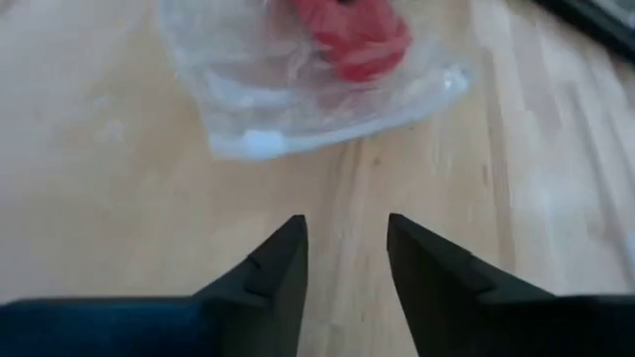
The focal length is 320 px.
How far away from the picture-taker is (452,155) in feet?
0.682

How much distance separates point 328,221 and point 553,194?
0.183 metres

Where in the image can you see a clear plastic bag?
(297, 94)

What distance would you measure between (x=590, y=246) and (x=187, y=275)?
0.256m

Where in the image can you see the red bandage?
(349, 36)

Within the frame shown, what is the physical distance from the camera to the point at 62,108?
0.420 ft

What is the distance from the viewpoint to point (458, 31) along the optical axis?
0.945 ft

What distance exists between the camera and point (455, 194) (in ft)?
0.631

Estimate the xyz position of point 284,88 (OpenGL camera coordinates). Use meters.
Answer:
(-0.018, 0.049, -0.177)

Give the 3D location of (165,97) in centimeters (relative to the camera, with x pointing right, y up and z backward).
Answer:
(-7.0, 3.7, -14.8)

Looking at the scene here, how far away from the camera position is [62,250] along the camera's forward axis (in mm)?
108

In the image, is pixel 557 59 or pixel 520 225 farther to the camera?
pixel 557 59

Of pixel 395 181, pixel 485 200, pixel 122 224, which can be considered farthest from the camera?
pixel 485 200

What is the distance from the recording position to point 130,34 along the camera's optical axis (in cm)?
15.5

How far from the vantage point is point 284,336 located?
6.9 centimetres

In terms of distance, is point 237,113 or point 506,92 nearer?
point 237,113

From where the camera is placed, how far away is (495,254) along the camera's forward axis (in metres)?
0.183

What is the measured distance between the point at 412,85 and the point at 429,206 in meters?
0.092

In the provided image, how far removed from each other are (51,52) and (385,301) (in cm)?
18.0
